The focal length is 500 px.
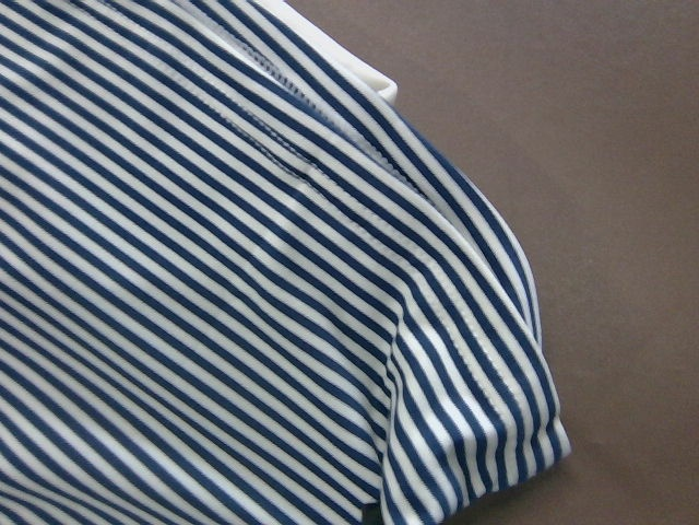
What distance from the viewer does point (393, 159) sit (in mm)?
169

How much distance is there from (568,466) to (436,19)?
16.2cm

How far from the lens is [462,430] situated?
148mm

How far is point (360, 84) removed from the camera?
0.168 meters

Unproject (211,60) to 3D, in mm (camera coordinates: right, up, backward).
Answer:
(-49, 71, -178)

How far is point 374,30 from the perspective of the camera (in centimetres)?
18.3

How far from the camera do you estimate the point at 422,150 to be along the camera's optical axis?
16.7cm

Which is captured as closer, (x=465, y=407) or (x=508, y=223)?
(x=465, y=407)

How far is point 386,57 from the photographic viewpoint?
0.182m

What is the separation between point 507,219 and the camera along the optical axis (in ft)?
0.579

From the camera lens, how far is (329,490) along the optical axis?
165 mm

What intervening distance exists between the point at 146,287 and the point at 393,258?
83mm

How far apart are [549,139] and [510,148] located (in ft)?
0.047

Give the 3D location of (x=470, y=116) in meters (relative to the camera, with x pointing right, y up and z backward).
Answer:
(0.042, 0.051, -0.180)

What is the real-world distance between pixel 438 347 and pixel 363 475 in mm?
49

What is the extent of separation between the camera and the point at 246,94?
176 millimetres

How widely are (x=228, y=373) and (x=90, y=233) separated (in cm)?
6.8

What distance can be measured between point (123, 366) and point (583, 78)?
19.0 centimetres

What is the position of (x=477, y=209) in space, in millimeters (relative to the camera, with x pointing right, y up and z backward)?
(42, 17, -165)

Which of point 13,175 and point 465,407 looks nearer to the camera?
point 465,407
